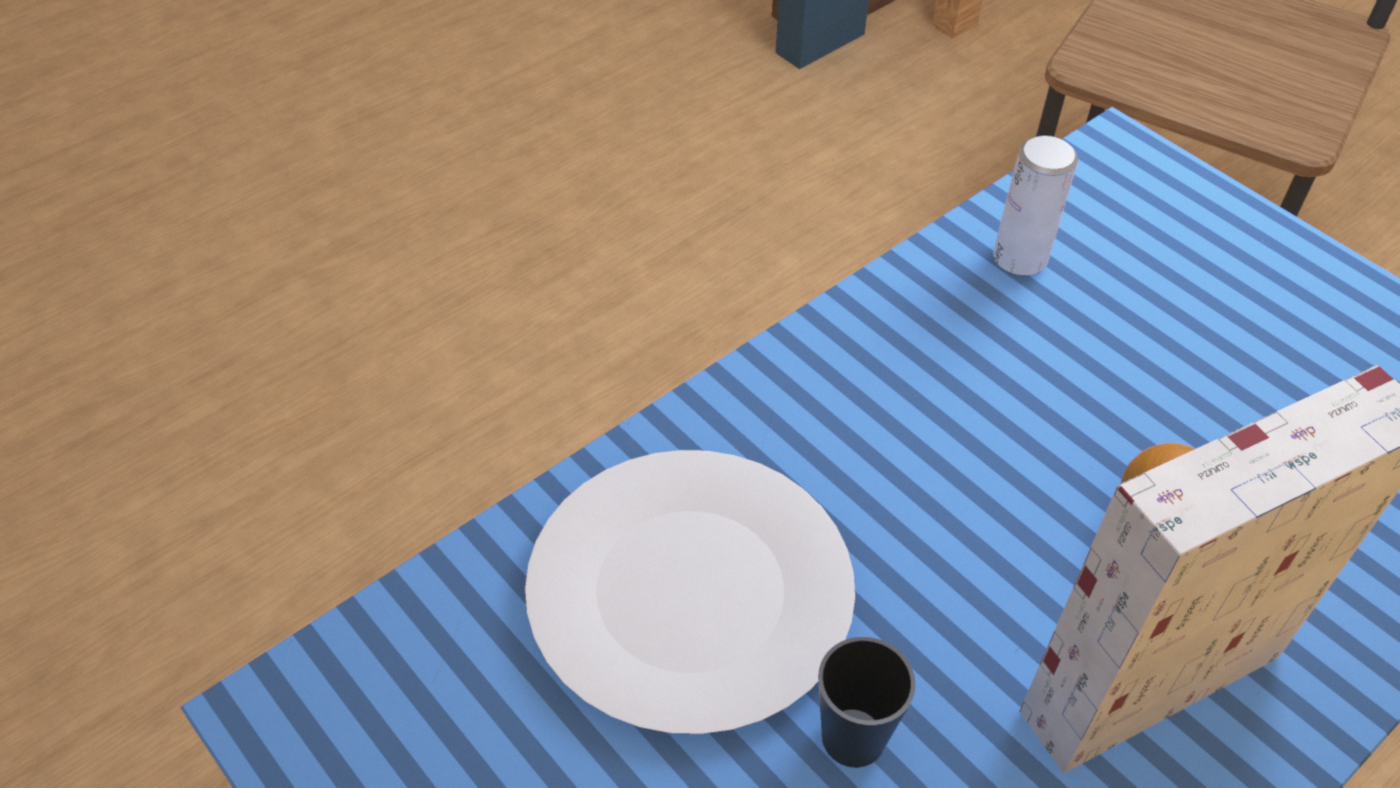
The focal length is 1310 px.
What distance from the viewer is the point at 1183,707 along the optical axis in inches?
38.26

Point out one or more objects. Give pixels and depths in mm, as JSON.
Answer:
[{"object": "cup", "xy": [862, 694], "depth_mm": 953}, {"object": "can", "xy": [1034, 205], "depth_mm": 1195}]

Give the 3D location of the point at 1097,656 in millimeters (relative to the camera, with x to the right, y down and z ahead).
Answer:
(255, 168, 842)

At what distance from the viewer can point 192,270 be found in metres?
2.35

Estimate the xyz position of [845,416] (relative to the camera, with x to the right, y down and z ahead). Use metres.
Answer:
(0.128, 0.020, 1.152)

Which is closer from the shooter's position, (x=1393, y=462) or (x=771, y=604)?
(x=1393, y=462)

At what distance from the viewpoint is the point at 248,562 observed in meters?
1.95

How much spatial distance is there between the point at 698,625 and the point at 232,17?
2.32 m

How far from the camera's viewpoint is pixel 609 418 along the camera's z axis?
2139mm

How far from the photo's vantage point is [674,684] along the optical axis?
975mm

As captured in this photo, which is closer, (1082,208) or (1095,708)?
(1095,708)

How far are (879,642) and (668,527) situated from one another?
0.752ft

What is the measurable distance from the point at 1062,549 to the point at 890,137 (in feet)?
5.48

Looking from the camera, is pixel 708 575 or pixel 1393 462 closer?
pixel 1393 462

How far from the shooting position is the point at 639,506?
107.8cm

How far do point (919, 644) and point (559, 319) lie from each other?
4.510ft

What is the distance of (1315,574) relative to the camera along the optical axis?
884 millimetres

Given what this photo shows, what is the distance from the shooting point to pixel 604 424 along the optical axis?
213.0cm
